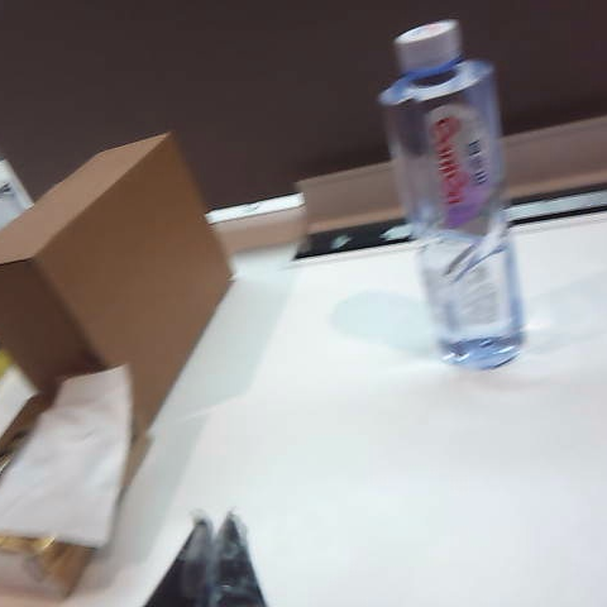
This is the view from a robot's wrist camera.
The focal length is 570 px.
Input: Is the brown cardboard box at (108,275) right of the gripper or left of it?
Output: left
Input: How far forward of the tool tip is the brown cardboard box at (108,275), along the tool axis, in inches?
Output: 13.2
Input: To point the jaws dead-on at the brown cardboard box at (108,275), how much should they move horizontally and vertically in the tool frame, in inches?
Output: left: 5.1; down: 5.4
